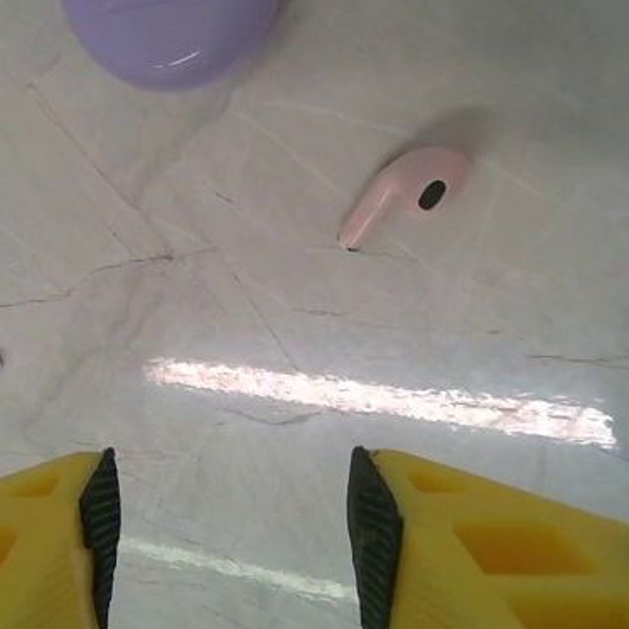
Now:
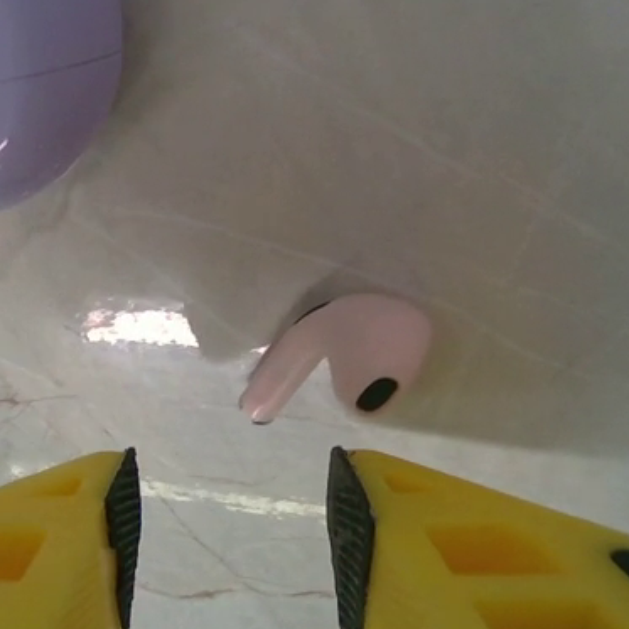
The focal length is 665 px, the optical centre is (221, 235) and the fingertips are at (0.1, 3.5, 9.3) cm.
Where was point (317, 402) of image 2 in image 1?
[390, 241]
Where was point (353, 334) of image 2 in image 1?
[416, 171]
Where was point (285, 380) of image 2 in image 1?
[370, 215]
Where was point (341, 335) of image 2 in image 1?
[408, 173]
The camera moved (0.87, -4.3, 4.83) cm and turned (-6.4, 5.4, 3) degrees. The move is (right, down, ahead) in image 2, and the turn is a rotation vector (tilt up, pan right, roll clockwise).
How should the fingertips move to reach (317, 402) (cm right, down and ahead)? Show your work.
Match in image 1: (390, 241)
Lens distortion: small
Corrected for the turn = (390, 241) rotated by (6.4, -5.4, -3) degrees = (324, 160)
Parallax in y = 160 - 402 = -242 px
Pixels from centre = 160 - 235 = -75 px
Depth = (focal length · move down - pixels from centre · move ahead) / parallax = (665 · (-4.3) - (-75) · 4.83) / (-242) = (-2859.5 - (-362.25)) / (-242) = -2497.25 / (-242) = 10.3 cm
Right of the camera = (x - centre x) · depth / focal length = (317 - 221) · 10.3 / 665 = 1.5 cm
Down from the camera = (y - centre y) · depth / focal length = (402 - 235) · 10.3 / 665 = 2.6 cm
Offset = (right, down, depth) - fingertips = (1.5, 2.6, 10.3) - (0.1, 3.5, 9.3) = (1.4, -0.9, 1.0) cm
Between the fingers? maybe
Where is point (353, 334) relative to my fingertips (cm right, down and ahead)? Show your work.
Match in image 1: (416, 171)
Lens distortion: small
Corrected for the turn = (416, 171) rotated by (6.4, -5.4, -3) degrees = (347, 89)
Parallax in y = 89 - 334 = -245 px
Pixels from centre = 89 - 235 = -146 px
Depth = (focal length · move down - pixels from centre · move ahead) / parallax = (665 · (-4.3) - (-146) · 4.83) / (-245) = (-2859.5 - (-705.18)) / (-245) = -2154.32 / (-245) = 8.8 cm
Right of the camera = (x - centre x) · depth / focal length = (353 - 221) · 8.8 / 665 = 1.7 cm
Down from the camera = (y - centre y) · depth / focal length = (334 - 235) · 8.8 / 665 = 1.3 cm
Offset = (right, down, depth) - fingertips = (1.7, 1.3, 8.8) - (0.1, 3.5, 9.3) = (1.6, -2.2, -0.5) cm
Between the fingers? no
